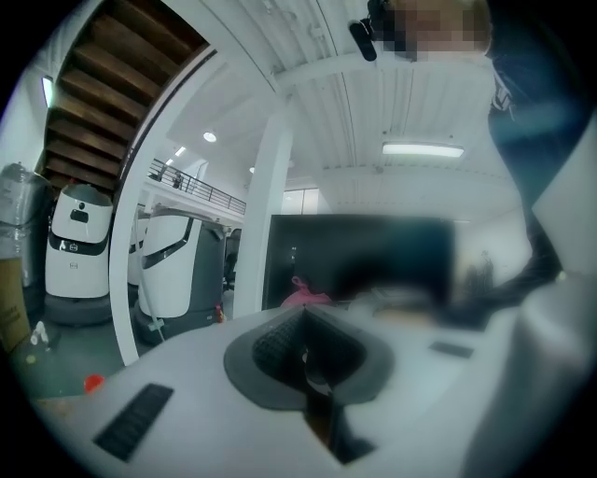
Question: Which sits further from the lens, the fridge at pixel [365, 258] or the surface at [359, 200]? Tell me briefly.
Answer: The surface at [359, 200] sits farther back.

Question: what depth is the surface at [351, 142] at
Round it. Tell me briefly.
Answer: Depth: 198 cm.

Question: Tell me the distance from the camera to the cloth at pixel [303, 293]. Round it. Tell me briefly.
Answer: About 27 cm from the camera.

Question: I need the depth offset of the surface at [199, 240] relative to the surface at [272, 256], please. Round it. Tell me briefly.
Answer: Looks like 72 cm.

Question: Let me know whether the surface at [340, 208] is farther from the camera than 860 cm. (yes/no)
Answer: no

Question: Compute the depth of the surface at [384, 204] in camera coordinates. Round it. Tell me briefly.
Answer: The depth is 406 cm.

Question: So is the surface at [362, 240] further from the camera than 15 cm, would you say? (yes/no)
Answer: yes

